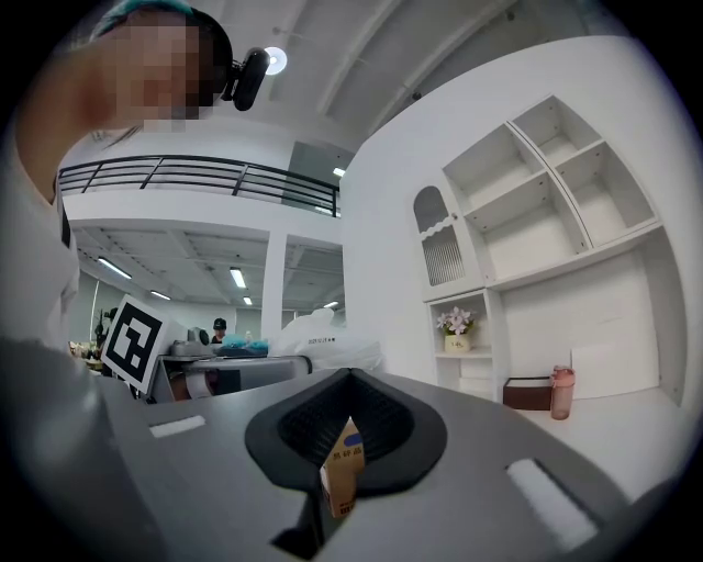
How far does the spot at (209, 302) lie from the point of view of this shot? 448.9 centimetres.
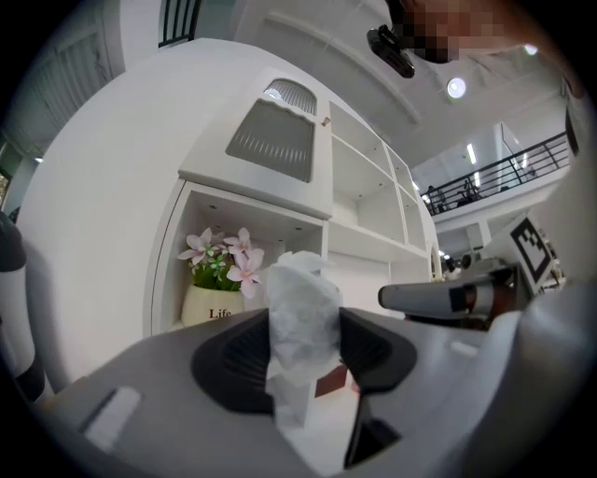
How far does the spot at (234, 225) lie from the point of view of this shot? 32.5 centimetres.
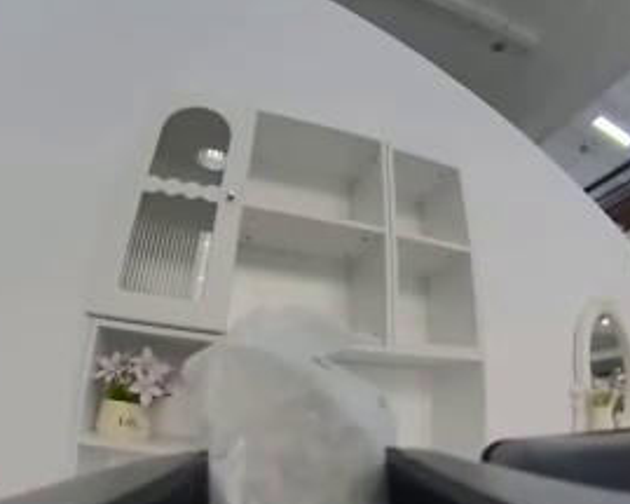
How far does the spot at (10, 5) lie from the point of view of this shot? 114.5 centimetres.
